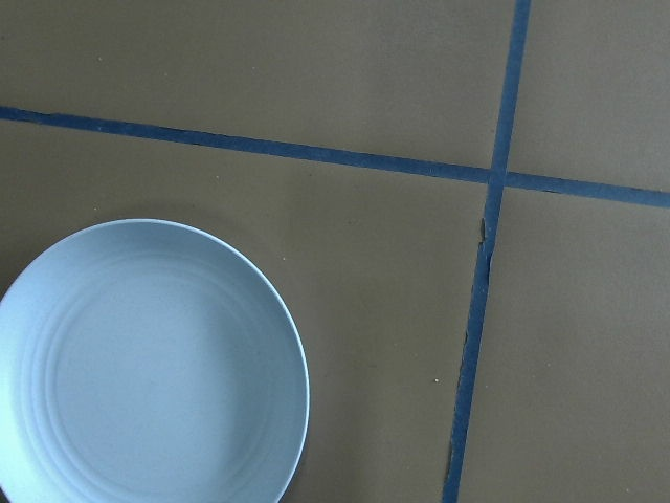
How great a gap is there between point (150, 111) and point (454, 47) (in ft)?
0.723

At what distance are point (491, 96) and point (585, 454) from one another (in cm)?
24.2

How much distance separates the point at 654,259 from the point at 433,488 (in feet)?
0.682

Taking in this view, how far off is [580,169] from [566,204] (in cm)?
2.5

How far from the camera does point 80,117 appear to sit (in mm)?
356

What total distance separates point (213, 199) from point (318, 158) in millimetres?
80

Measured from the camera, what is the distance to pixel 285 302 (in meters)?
0.336

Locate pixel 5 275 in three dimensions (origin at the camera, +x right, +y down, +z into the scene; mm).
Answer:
(-244, 19, 356)

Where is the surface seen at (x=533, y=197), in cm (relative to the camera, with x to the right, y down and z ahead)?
(13.1, -3.5, 32.2)

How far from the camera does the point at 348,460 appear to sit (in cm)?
32.7

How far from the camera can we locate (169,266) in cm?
33.5

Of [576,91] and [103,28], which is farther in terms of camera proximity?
[103,28]

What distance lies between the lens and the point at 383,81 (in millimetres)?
335

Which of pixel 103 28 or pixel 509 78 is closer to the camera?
pixel 509 78

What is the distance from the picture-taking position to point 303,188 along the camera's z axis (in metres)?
0.337

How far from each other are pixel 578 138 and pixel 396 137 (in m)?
0.120

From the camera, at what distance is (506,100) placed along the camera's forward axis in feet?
1.070

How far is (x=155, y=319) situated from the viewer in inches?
13.31

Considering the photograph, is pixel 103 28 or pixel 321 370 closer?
pixel 321 370

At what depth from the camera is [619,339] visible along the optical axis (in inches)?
12.31

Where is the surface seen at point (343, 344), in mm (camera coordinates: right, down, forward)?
(5, 64, 330)
